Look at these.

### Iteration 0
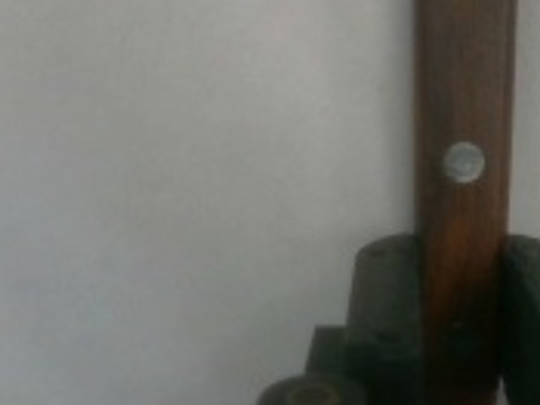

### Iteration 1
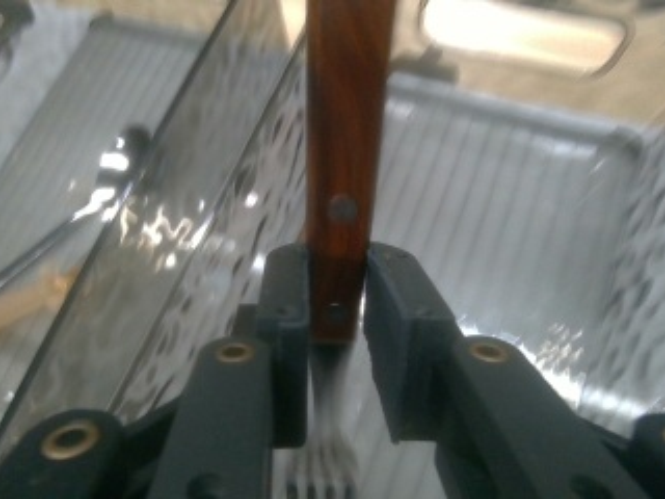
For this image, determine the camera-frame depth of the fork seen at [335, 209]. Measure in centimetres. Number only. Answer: 8.2
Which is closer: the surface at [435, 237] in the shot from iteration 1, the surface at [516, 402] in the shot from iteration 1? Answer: surface at [516, 402] in the shot from iteration 1
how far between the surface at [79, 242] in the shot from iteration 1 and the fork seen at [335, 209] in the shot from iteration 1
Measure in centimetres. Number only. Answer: 21.1
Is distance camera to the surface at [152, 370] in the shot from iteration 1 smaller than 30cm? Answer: Yes
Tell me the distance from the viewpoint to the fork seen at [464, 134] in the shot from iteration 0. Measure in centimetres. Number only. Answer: 8.0
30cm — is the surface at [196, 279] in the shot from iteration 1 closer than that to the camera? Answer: Yes
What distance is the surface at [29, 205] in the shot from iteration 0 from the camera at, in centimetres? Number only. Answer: 12.0
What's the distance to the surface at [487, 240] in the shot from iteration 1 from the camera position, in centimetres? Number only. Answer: 22.4
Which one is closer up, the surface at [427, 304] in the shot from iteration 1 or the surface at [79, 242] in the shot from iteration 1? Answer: surface at [427, 304] in the shot from iteration 1
